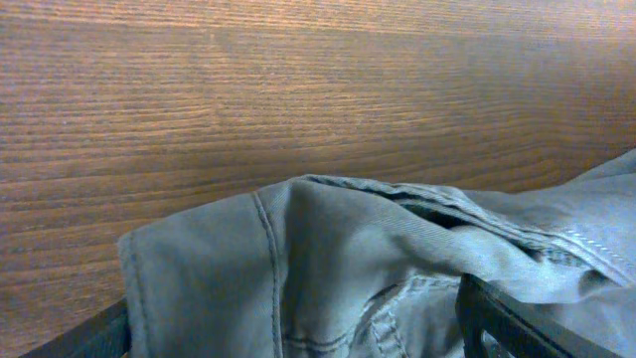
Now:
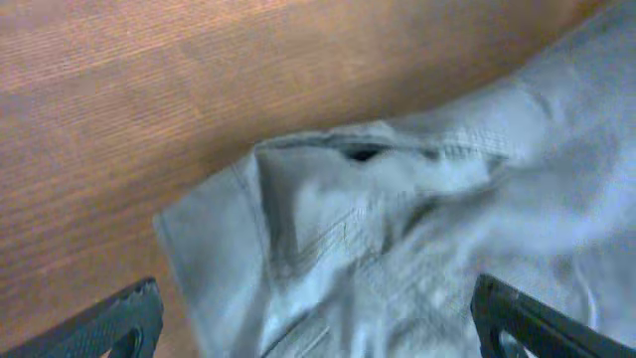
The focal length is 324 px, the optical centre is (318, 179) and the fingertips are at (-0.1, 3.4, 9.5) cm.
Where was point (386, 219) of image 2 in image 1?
[426, 316]
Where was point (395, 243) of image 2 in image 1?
[435, 356]
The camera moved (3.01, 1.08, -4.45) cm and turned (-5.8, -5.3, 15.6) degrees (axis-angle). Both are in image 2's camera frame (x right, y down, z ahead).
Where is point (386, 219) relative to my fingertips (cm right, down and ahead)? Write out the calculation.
In image 1: (426, 316)
Lens distortion: small
Without the rotation = (426, 316) rotated by (5.8, 5.3, -15.6) degrees = (485, 246)
Disparity in x = 485 − 386 = 99 px
Pixels from centre = 485 − 318 = 167 px
Depth = (focal length × move right − pixels from centre × move ahead) / disparity = (324 × 3.01 − 167 × (-4.45)) / 99 = (975.24 − (-743.15)) / 99 = 1718.39 / 99 = 17.4 cm
Right of the camera = (x − centre x) × depth / focal length = (386 − 318) × 17.4 / 324 = 3.7 cm
Down from the camera = (y − centre y) × depth / focal length = (219 − 179) × 17.4 / 324 = 2.1 cm
From the fingertips = (right, down, depth) − fingertips = (3.7, 2.1, 17.4) − (-0.1, 3.4, 9.5) = (3.8, -1.3, 7.9) cm
Between the fingers? no
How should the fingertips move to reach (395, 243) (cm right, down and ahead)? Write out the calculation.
In image 1: (435, 356)
Lens distortion: small
Without the rotation = (435, 356) rotated by (5.8, 5.3, -15.6) degrees = (503, 281)
Disparity in x = 503 − 395 = 108 px
Pixels from centre = 503 − 318 = 185 px
Depth = (focal length × move right − pixels from centre × move ahead) / disparity = (324 × 3.01 − 185 × (-4.45)) / 108 = (975.24 − (-823.25)) / 108 = 1798.49 / 108 = 16.7 cm
Right of the camera = (x − centre x) × depth / focal length = (395 − 318) × 16.7 / 324 = 4.0 cm
Down from the camera = (y − centre y) × depth / focal length = (243 − 179) × 16.7 / 324 = 3.3 cm
From the fingertips = (right, down, depth) − fingertips = (4.0, 3.3, 16.7) − (-0.1, 3.4, 9.5) = (4.1, -0.1, 7.2) cm
Between the fingers? no
